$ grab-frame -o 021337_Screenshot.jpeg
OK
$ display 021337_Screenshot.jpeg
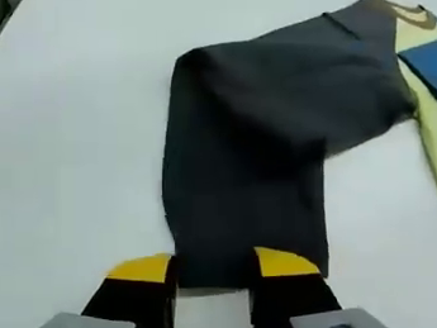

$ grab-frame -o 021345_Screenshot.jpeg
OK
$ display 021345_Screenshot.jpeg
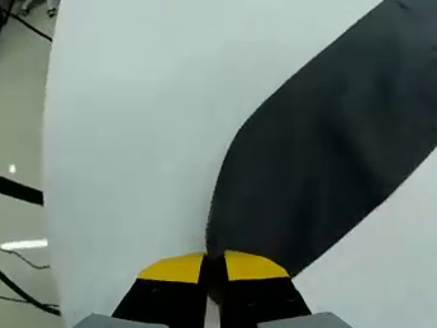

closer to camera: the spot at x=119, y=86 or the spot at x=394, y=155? The spot at x=394, y=155.
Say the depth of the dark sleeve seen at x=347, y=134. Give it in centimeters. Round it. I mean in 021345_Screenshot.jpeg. 16 cm.
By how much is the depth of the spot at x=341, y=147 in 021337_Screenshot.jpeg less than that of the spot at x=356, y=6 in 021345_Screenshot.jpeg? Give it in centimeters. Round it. 4 cm.
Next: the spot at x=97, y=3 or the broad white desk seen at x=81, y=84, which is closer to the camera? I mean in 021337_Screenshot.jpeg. The broad white desk seen at x=81, y=84.
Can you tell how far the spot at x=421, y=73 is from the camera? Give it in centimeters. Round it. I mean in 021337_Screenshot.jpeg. 20 cm.
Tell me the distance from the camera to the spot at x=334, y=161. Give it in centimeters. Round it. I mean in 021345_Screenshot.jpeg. 16 cm.
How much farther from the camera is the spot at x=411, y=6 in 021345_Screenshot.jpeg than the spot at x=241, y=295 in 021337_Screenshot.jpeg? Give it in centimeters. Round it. 8 cm.
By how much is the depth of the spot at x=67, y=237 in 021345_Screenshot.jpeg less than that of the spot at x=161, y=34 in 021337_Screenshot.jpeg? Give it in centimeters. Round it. 4 cm.
